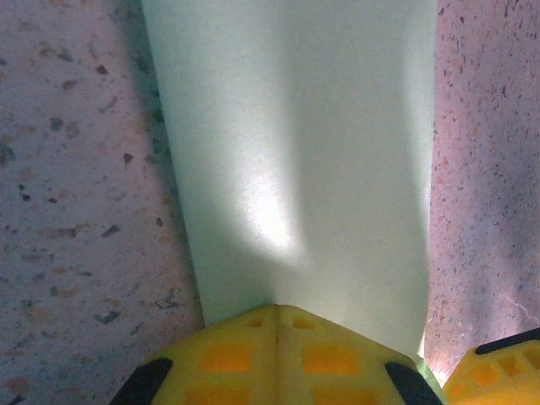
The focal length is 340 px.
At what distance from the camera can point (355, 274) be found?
0.362ft

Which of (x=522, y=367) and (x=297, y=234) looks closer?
(x=297, y=234)

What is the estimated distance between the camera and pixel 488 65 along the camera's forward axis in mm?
135

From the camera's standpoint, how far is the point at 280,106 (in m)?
0.08

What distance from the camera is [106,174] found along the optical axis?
6.2 cm

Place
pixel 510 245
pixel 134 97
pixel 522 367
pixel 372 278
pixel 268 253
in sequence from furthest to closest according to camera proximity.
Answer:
pixel 510 245 > pixel 522 367 > pixel 372 278 > pixel 268 253 > pixel 134 97

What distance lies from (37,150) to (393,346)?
0.452 feet

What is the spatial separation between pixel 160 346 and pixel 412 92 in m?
0.10

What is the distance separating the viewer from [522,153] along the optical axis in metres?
0.17

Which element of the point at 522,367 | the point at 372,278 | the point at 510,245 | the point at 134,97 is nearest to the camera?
the point at 134,97

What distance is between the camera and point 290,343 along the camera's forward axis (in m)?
0.07

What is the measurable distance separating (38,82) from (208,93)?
28mm

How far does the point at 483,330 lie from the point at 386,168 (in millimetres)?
155

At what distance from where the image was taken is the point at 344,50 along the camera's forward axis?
8.6 cm

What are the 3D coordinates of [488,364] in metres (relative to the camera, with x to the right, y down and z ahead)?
(0.099, 0.073, 0.152)

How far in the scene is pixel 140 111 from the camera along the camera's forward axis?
63 mm

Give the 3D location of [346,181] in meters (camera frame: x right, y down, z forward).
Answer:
(0.022, -0.006, 0.098)

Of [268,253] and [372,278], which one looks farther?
[372,278]

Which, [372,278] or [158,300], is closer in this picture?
[158,300]

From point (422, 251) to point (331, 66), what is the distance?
87mm

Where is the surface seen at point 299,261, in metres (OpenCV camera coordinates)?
(0.008, 0.016, 0.094)

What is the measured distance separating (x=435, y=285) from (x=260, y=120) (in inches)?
4.68

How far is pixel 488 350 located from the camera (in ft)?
0.52
